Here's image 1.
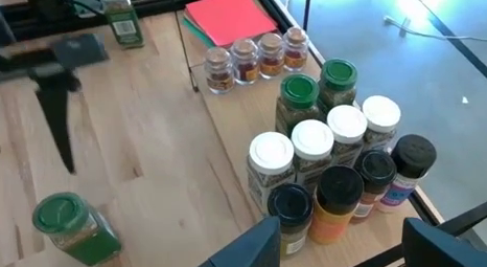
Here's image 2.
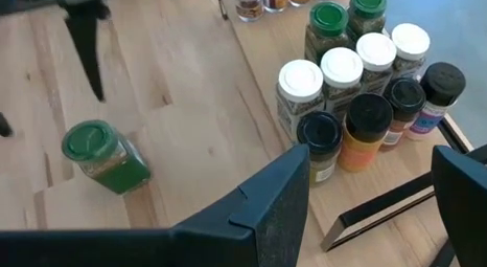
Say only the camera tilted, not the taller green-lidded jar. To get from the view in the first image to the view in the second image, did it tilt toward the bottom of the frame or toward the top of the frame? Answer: toward the bottom of the frame
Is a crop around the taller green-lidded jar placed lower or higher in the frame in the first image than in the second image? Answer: lower
